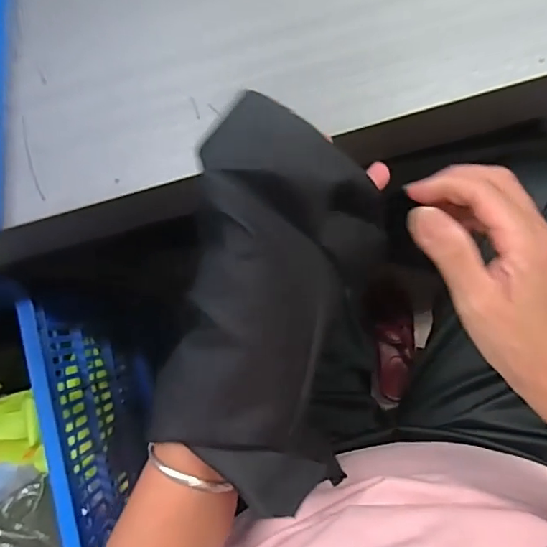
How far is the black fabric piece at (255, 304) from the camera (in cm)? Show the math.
Edges: (319, 132), (249, 508)
Actual span ~ 22.3 cm
Apparent span = sqrt((319 - 249)**2 + (508 - 132)**2) = 382 px
Focal length ~ 510 px
Distance from the camera = focal length * actual span / apparent span = 510 * 22.3 / 382 = 29.8 cm
